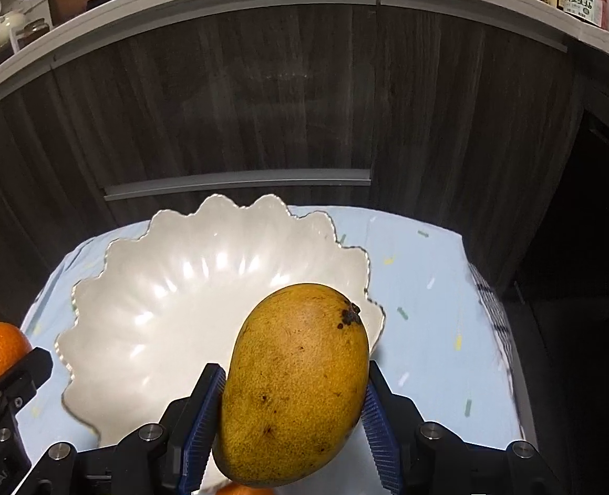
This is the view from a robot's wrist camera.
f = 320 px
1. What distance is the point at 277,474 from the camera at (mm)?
83 mm from the camera.
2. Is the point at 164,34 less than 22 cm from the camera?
No.
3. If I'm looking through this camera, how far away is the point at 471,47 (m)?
0.397 m or so.
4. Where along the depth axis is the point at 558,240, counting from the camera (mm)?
I'd estimate 516 mm.
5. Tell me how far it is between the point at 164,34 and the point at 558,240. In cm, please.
81.3 cm or so.
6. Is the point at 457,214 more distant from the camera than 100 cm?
No.
